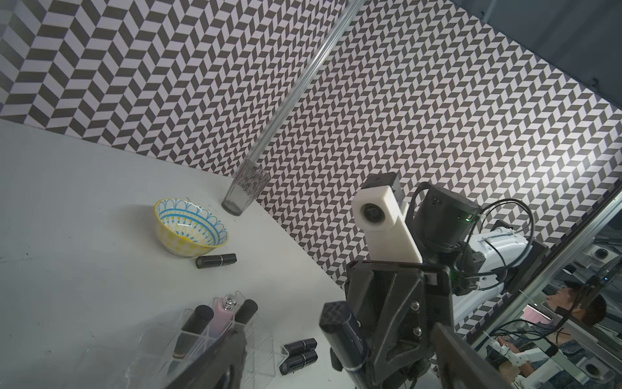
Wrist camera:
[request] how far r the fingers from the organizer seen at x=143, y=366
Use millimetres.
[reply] The organizer seen at x=143, y=366 is 260 millimetres away.
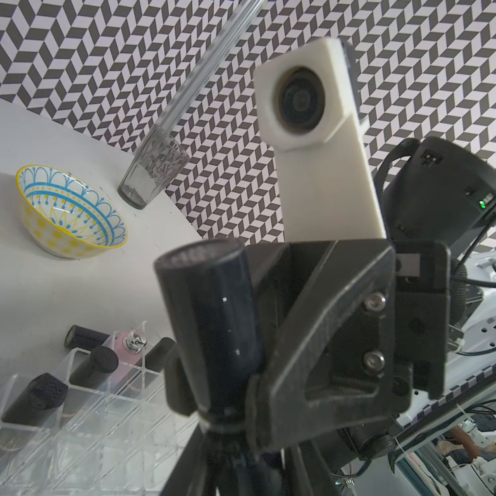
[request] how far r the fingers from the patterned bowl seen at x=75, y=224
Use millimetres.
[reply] The patterned bowl seen at x=75, y=224 is 363 millimetres away.
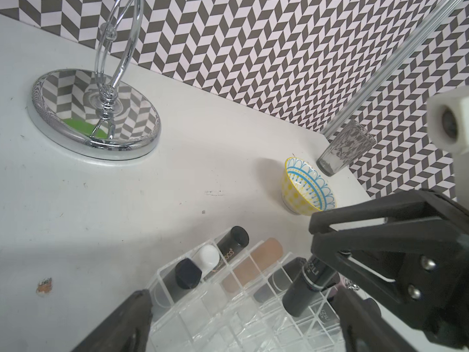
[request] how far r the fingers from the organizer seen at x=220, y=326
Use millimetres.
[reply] The organizer seen at x=220, y=326 is 152 millimetres away.
